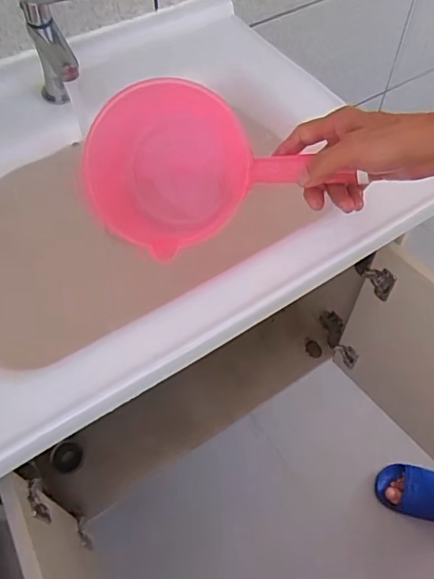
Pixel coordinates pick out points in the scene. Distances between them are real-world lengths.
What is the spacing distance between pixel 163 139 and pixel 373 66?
0.755 m

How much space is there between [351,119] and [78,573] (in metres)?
0.999

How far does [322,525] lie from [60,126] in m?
0.988

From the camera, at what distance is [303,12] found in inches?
34.41

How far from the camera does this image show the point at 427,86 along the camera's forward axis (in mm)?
1291

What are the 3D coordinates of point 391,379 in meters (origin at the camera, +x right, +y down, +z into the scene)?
(0.306, 0.155, 0.898)

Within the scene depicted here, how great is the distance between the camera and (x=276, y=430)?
1173 mm

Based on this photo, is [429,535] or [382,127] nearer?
[382,127]

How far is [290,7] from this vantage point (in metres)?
0.848

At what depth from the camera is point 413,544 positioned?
1.134 m

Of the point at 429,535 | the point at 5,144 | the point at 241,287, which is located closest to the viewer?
the point at 241,287

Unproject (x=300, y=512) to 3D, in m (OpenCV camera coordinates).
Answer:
(0.185, 0.491, 1.159)

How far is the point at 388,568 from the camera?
1123 millimetres

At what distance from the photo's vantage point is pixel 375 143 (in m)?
0.411

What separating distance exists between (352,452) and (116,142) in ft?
3.015

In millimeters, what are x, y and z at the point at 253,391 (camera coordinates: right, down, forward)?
(67, 185, 942)

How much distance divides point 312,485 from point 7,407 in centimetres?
88.6

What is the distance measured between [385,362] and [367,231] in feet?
1.395

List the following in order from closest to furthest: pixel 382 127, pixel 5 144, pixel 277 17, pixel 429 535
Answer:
pixel 382 127, pixel 5 144, pixel 277 17, pixel 429 535

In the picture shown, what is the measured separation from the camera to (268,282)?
1.659 feet

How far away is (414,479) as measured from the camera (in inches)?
44.86

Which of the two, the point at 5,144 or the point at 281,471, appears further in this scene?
the point at 281,471

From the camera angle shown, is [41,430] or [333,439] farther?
[333,439]
